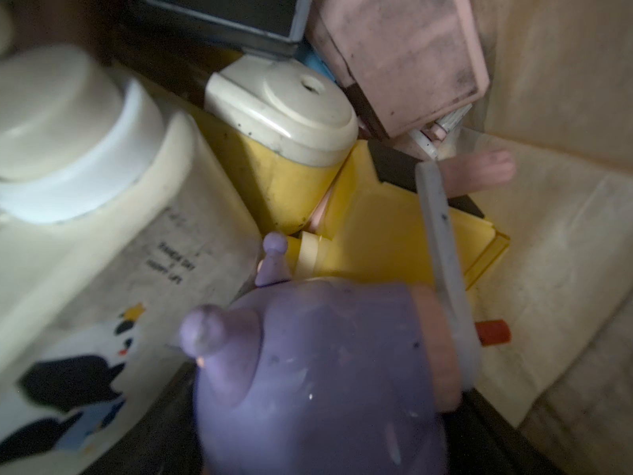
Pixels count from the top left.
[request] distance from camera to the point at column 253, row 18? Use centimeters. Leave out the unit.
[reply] 9.6
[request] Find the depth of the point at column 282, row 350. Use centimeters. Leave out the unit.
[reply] 6.6
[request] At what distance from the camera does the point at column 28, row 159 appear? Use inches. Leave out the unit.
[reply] 2.1
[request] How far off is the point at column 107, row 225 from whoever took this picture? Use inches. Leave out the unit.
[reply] 2.5
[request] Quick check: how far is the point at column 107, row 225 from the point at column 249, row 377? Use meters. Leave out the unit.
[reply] 0.047
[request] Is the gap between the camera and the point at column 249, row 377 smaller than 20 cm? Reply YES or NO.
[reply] YES.
